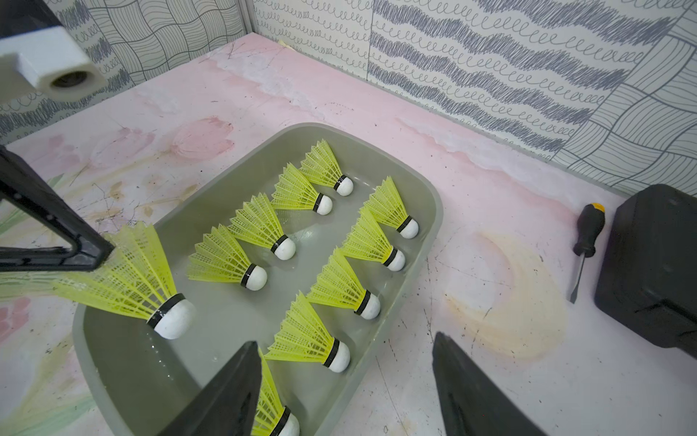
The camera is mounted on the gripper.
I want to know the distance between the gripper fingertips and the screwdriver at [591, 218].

42.1 cm.

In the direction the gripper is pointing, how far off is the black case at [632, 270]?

15.0 cm.

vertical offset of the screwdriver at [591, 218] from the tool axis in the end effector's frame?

Down: 6.9 cm.

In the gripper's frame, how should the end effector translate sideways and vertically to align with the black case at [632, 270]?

Right: 31.0 cm, down: 8.1 cm.

